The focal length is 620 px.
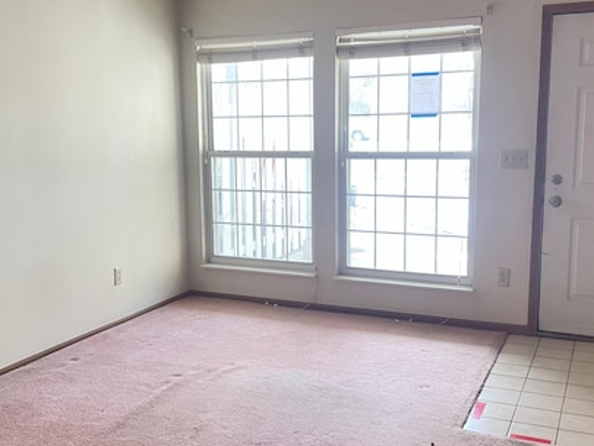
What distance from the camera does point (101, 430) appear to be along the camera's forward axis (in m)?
2.68

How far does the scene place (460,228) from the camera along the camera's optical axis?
423 cm

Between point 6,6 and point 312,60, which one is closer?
point 6,6

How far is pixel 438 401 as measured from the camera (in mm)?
3011

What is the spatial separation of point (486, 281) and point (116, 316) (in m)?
2.47

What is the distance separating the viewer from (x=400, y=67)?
4204mm

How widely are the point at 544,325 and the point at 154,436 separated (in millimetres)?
2593

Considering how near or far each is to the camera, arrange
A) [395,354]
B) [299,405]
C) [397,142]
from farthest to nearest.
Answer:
1. [397,142]
2. [395,354]
3. [299,405]

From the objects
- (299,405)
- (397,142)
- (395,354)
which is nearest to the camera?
(299,405)

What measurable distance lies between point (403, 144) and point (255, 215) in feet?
4.20

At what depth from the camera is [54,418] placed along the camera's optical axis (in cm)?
279

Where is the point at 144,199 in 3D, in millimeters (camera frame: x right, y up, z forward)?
(-1095, 167, 4411)

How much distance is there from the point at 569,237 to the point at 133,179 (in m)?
2.85

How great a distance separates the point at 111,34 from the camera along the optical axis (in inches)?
158

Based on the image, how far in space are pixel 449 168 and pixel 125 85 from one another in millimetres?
2242

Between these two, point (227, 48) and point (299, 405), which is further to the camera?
point (227, 48)

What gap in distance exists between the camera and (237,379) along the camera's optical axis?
3247mm

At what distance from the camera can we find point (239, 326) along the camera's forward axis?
4.15 m

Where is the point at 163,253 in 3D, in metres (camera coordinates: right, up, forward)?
(-1.01, -0.23, 4.66)

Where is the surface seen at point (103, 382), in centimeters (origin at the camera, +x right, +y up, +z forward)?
(-101, -83, 320)

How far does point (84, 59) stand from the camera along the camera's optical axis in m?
3.78

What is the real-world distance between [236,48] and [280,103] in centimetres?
51

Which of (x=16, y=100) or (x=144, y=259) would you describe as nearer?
(x=16, y=100)
